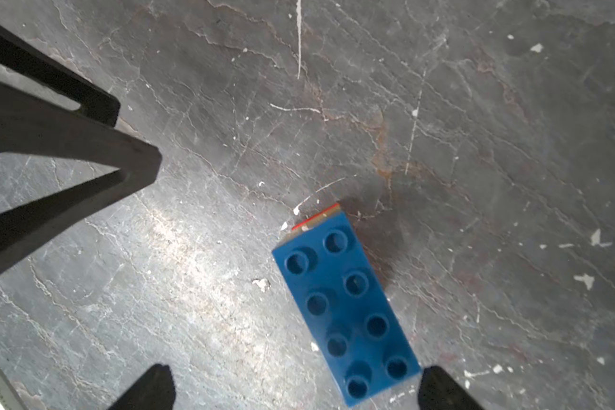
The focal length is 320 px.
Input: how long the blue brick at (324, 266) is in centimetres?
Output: The span of the blue brick at (324, 266) along its longest direction is 6.3 cm.
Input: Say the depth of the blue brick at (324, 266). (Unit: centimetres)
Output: The scene depth at the blue brick at (324, 266) is 12.0 cm.
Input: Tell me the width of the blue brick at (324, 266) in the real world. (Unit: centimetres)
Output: For the blue brick at (324, 266), the width is 3.1 cm.
